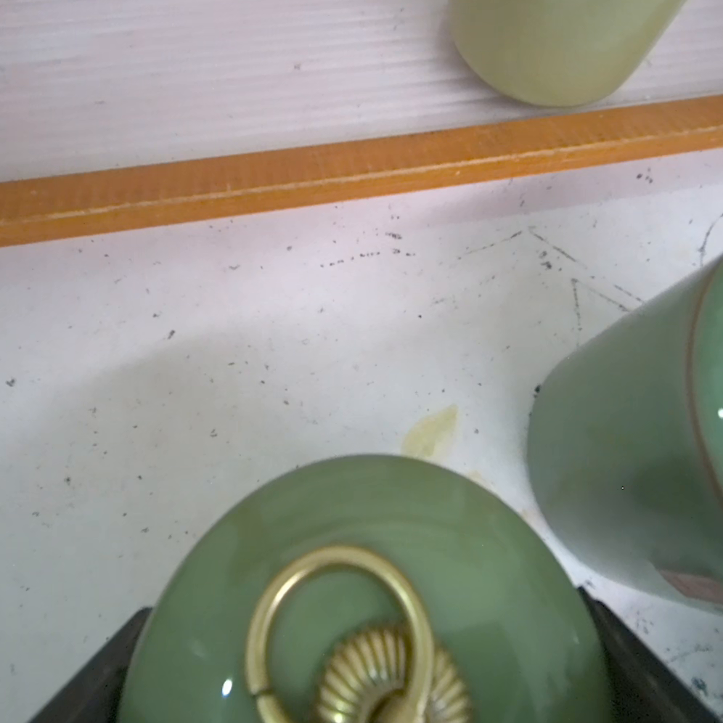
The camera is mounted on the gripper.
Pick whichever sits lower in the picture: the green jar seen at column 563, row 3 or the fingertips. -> the fingertips
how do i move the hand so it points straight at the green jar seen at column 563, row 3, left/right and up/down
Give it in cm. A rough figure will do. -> 6 right, 11 up
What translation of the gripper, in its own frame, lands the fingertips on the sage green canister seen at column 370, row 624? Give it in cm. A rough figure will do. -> 0 right, 2 up, 1 back
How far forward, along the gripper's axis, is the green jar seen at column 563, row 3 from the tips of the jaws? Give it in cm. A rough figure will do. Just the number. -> 11
